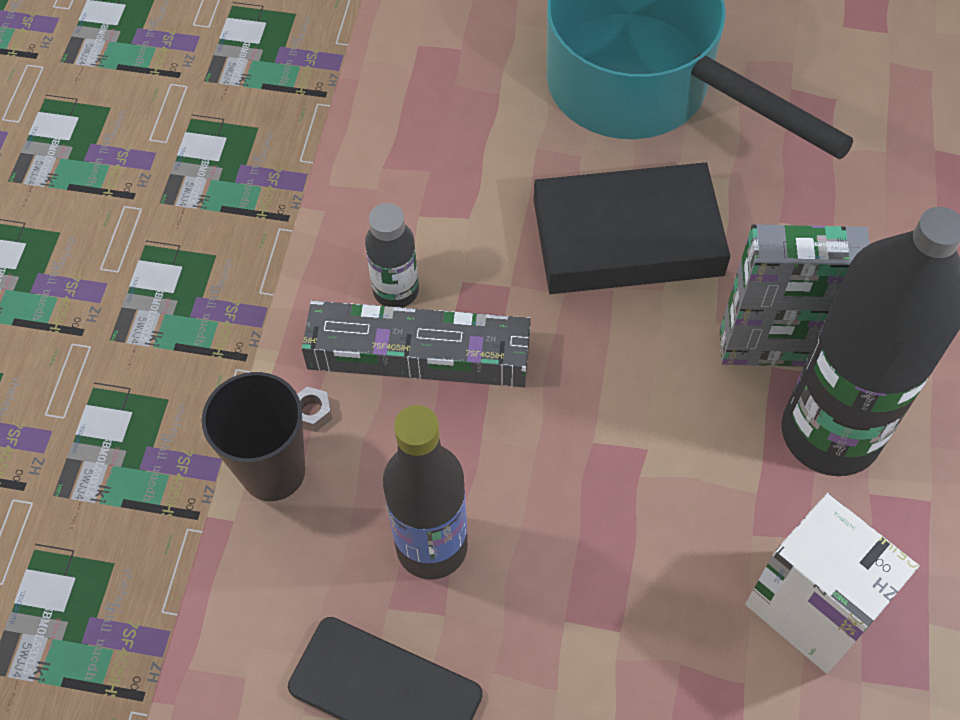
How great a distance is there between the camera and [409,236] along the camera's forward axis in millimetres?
1098

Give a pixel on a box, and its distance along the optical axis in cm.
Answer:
(829, 582), 90.7 cm

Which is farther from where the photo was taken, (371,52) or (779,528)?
(371,52)

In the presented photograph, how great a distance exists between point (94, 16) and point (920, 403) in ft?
5.66

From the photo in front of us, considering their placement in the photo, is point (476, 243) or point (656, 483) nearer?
point (656, 483)

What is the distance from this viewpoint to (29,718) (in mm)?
1691

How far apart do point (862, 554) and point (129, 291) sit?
4.573 feet

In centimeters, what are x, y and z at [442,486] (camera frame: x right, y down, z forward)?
(-2.7, 9.0, 90.8)

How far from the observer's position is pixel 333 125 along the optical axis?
126.9 centimetres

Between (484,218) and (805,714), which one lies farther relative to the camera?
(484,218)

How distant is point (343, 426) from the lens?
1.11 m

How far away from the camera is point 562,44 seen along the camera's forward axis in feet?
3.91

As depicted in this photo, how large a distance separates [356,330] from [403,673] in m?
0.30

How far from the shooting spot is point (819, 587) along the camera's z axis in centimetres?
90.6

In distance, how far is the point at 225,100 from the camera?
2.19m

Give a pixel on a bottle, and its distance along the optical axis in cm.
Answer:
[877, 346], 89.6 cm

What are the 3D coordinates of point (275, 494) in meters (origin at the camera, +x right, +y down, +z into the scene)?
(-0.171, 0.112, 1.060)

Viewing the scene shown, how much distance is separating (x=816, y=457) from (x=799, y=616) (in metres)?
0.16

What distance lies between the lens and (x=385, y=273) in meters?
1.11
